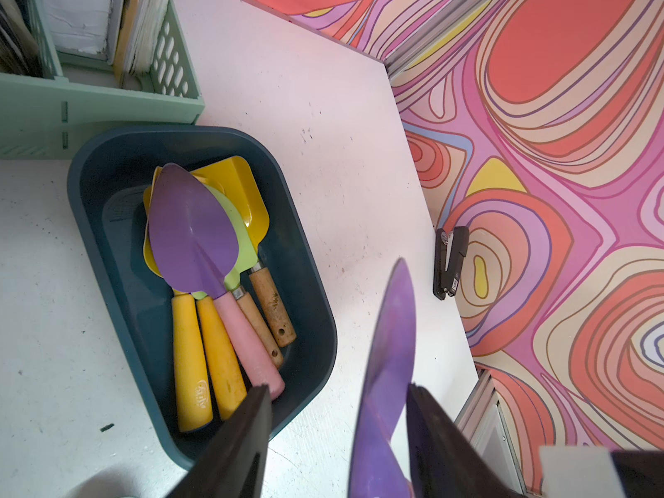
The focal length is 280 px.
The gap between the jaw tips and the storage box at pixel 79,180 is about 20 centimeters.
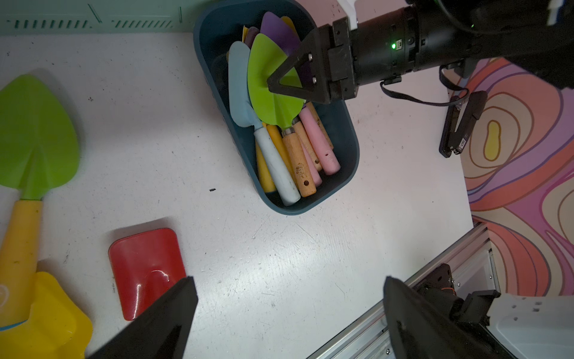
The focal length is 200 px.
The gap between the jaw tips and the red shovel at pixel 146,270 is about 21 centimeters.
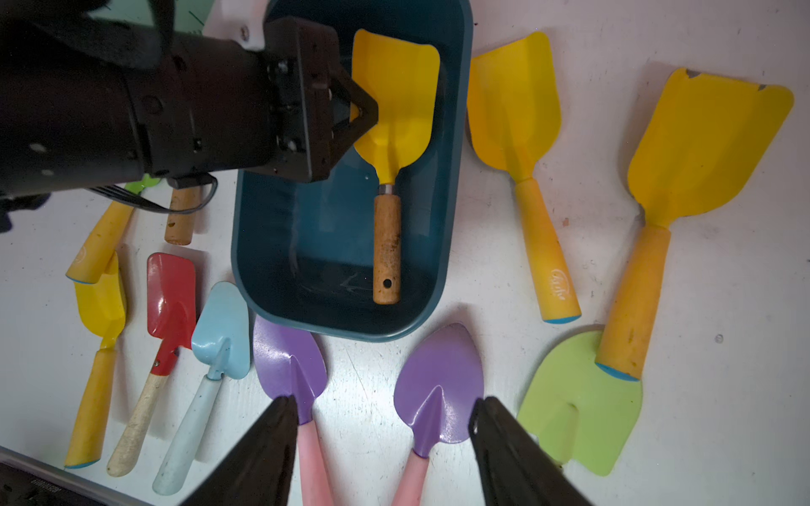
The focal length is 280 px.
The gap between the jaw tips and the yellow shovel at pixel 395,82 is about 22 centimeters.
